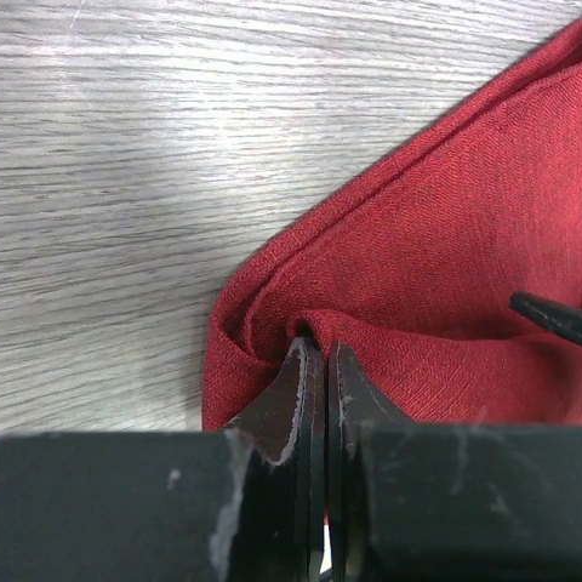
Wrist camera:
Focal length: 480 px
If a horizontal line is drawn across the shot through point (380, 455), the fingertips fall above it.
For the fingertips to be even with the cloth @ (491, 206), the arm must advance 6.5 cm.
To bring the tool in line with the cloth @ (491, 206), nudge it right.
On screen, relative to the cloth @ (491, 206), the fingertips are lower.
